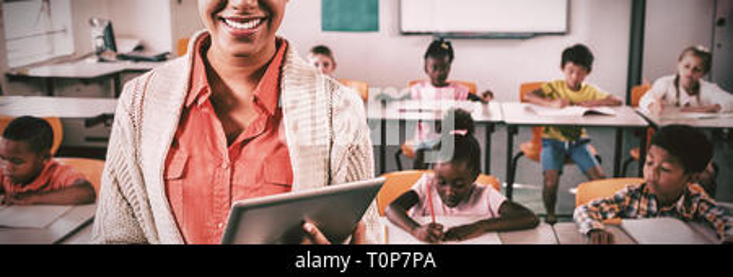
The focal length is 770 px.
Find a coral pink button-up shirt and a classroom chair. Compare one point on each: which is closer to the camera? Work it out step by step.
Coral pink button-up shirt: pixel (222, 162), depth ≈ 142.1 cm
Classroom chair: pixel (409, 181), depth ≈ 204.3 cm
Compare the depths: 142.1 < 204.3
Closer to the camera: coral pink button-up shirt
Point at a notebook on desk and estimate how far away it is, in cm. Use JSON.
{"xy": [663, 232], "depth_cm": 172.9}
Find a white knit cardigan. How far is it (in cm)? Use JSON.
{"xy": [155, 127], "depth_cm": 144.2}
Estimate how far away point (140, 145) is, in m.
1.444
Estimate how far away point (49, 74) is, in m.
1.873
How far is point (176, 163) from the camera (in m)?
1.434
